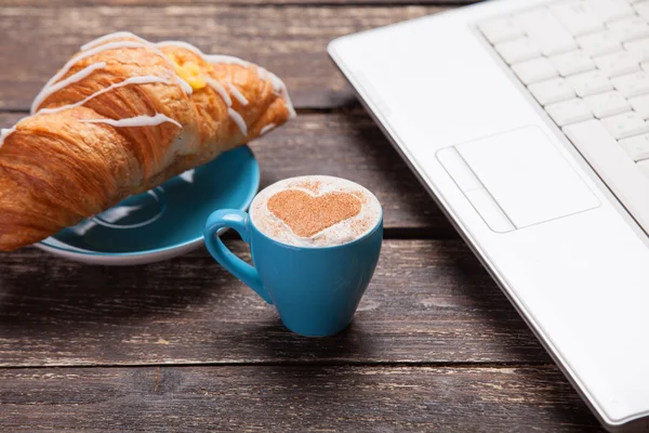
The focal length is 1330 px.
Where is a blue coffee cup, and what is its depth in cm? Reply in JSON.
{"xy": [300, 274], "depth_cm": 60.4}
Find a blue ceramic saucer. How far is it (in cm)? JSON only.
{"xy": [161, 215], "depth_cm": 71.9}
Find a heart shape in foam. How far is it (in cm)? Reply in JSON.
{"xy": [313, 210], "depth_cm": 61.0}
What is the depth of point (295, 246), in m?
0.594
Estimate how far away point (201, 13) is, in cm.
91.3
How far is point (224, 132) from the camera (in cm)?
71.9
